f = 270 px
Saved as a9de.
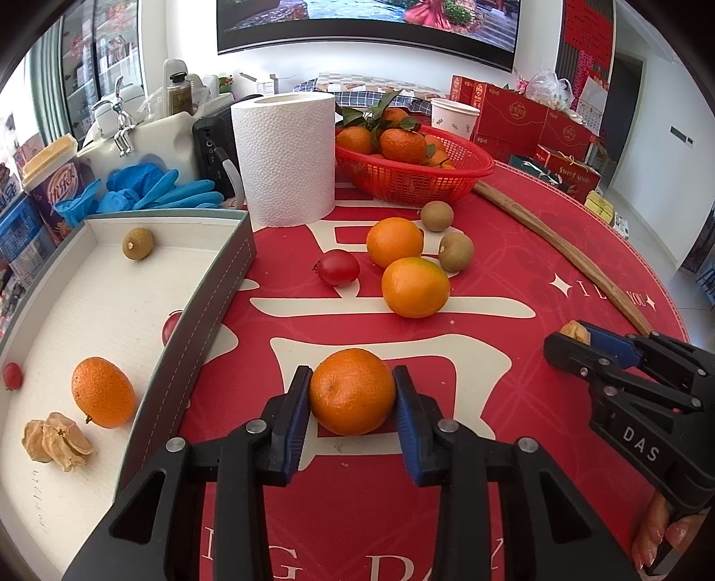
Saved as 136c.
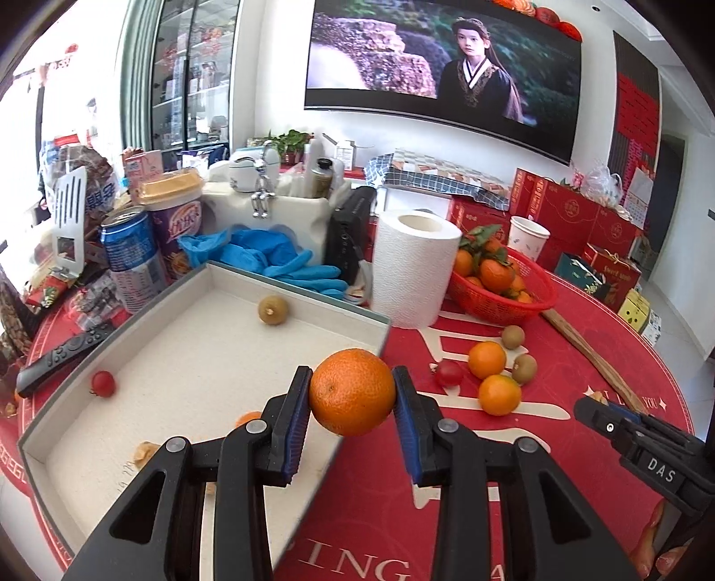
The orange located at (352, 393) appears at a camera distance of 3.8 inches.
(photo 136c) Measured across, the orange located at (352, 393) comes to 1.4 inches.
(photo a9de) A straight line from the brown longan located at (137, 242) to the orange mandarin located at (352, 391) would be 7.6 inches long.
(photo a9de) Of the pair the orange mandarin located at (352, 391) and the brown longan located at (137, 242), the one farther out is the brown longan.
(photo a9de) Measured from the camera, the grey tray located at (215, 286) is 5.1 inches away.
